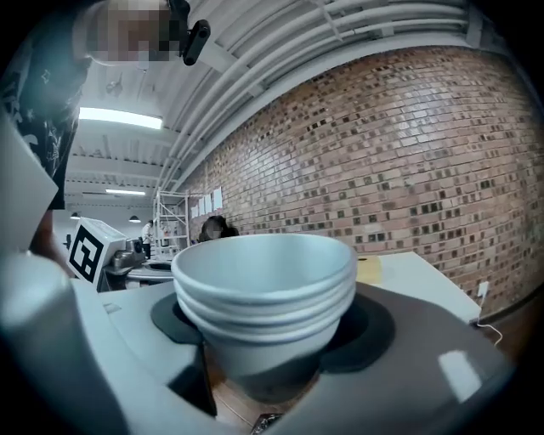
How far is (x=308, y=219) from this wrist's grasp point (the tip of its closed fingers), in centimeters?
79.9

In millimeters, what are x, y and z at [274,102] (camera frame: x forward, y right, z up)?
(1037, 29, 1092)

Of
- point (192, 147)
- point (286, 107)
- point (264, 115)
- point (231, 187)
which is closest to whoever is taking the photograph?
point (286, 107)

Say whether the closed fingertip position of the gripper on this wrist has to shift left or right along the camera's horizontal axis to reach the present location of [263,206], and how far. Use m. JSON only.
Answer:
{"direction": "left", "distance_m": 0.063}

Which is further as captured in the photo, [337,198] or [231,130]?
[231,130]

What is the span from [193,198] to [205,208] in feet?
1.814

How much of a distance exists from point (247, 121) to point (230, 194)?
2.810 feet

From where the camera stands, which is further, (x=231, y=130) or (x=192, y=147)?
(x=192, y=147)

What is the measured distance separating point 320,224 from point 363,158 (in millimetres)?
492

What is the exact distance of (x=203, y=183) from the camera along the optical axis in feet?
6.037

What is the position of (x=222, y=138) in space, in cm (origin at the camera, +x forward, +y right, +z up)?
(154.8, -67.6, 101.2)

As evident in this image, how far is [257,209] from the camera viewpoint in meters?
1.147

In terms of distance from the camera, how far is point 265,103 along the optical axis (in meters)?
1.097

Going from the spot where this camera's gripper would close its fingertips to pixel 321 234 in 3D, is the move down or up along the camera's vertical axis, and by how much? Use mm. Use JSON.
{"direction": "down", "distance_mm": 83}

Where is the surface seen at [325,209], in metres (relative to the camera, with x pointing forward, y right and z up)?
(0.794, 0.342, 0.025)

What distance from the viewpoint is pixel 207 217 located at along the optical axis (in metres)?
1.712

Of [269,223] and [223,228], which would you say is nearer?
[269,223]

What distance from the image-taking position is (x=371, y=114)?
0.575 metres

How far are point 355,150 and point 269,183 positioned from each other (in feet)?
2.253

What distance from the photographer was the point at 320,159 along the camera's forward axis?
0.806 meters

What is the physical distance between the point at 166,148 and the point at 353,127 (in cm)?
309.0

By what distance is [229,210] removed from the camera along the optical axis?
1390mm

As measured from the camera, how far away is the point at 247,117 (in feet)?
4.098

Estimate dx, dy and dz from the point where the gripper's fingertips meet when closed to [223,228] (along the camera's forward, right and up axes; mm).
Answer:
(1126, -480, -95)

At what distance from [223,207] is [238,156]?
0.614m

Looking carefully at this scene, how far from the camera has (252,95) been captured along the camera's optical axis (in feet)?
4.085

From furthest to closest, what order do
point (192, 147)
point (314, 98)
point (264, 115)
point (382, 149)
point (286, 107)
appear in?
point (192, 147) → point (264, 115) → point (286, 107) → point (314, 98) → point (382, 149)
